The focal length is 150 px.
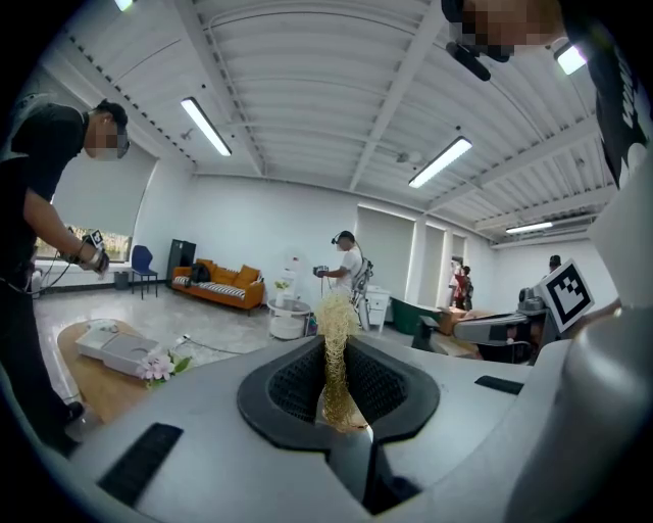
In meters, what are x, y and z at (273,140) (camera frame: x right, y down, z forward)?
(-0.938, -1.944, 2.067)

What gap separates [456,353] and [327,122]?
394.5cm

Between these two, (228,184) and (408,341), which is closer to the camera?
(408,341)

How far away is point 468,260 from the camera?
3.50 metres

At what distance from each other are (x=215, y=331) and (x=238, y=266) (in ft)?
5.23

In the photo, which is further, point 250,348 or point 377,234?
point 377,234

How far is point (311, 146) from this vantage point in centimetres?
216.7

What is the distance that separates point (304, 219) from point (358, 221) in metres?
1.16

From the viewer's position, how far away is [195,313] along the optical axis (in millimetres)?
1795

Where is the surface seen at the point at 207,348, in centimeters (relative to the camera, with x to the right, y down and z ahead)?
(-125.4, 90.0, 119.2)

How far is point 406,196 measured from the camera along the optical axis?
10.360 ft

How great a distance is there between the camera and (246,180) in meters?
2.98

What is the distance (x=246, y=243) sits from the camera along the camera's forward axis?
291.8cm

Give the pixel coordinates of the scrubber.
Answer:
(334, 351)

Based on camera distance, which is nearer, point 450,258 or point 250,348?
point 250,348

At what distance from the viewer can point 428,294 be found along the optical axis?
3472mm

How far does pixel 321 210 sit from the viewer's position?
3136mm

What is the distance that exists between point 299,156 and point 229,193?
1.79 metres
